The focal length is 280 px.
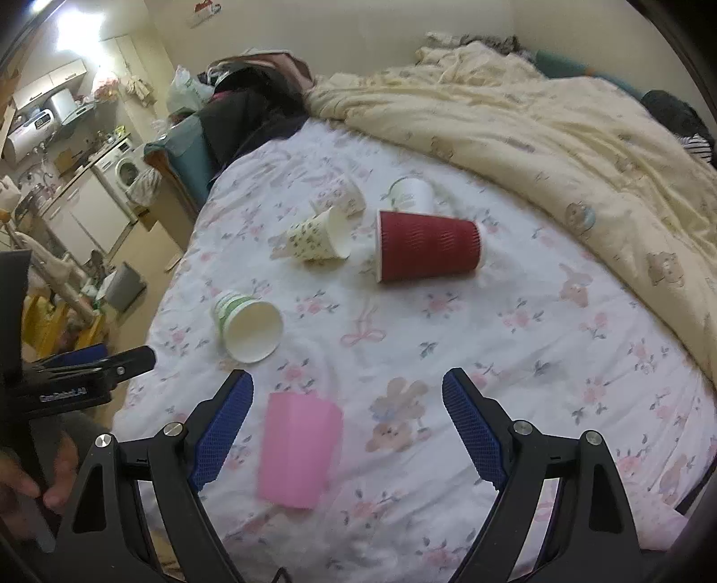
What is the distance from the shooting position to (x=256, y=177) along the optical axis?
0.57 metres

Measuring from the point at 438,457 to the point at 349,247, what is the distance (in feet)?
0.93

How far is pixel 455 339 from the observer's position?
0.883 feet

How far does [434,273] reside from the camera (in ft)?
0.99

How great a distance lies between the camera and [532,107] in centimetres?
47.6

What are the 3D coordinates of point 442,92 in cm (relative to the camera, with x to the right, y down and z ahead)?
(25.8, -56.0, 56.4)

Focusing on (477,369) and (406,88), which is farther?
(406,88)

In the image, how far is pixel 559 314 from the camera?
0.24 metres

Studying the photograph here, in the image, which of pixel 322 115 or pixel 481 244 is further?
pixel 322 115

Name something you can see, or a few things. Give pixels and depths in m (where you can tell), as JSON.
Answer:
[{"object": "cream duvet", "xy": [560, 135]}, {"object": "red cup", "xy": [428, 251], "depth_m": 0.282}, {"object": "pink cup", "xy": [299, 451], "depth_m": 0.189}, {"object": "floral bedsheet", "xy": [516, 350], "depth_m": 0.240}]

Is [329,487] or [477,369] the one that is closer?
[329,487]

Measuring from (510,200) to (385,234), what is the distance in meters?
0.24

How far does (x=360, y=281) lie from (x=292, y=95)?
1048 mm

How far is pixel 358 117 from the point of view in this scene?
23.72 inches

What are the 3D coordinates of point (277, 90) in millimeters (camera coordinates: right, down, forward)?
(-290, -866, 883)

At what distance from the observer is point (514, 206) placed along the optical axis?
0.35 meters

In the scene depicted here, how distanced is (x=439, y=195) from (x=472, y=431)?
39.5 cm

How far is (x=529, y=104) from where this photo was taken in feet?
1.60
